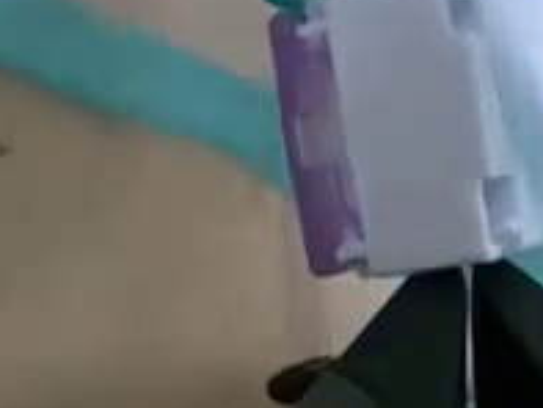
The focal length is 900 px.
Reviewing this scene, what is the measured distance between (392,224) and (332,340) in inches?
4.34

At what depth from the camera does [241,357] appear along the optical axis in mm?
185

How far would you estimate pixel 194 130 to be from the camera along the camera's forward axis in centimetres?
18.1

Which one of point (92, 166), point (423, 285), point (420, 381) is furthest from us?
point (92, 166)

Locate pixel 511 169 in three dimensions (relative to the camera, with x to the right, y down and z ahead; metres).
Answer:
(0.026, -0.004, 0.095)

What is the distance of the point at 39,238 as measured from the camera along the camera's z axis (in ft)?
0.516

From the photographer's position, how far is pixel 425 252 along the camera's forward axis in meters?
0.096

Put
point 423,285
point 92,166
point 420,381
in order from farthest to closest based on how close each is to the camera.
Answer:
point 92,166
point 423,285
point 420,381

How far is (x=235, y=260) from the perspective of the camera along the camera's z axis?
0.610 ft

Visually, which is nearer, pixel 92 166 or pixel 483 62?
pixel 483 62

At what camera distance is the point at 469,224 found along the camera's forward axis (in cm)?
9.3

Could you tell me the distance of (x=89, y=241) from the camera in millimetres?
164

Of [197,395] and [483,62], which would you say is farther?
[197,395]

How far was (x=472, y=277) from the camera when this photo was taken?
3.77 inches

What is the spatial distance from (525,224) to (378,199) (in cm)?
1.6

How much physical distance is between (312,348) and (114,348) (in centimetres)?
5.0

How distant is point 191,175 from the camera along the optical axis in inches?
7.08

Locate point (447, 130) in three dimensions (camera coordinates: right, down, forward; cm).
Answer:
(1.9, -0.8, 9.3)

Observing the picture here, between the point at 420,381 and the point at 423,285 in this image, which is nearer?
the point at 420,381

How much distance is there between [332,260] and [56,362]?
7.2 centimetres

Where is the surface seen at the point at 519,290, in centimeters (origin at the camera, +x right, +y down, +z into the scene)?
(2.6, 0.9, 9.0)
